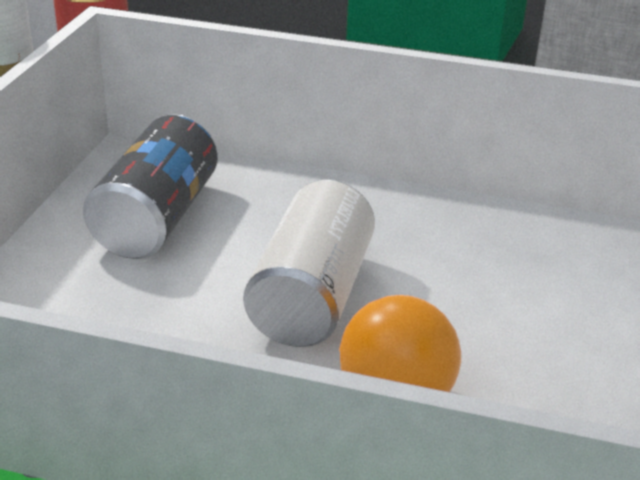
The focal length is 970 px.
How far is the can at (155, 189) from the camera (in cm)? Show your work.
Real span ≈ 6.3 cm
Edges: (120, 158), (183, 214)
Span in the image = √((183 − 120)² + (214 − 158)²) = 84 px
Depth = focal length × real span / span in the image = 970 × 6.3 / 84 = 72.8 cm
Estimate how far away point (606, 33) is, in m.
2.83
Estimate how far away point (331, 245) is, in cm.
65.8
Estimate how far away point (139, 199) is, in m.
0.70
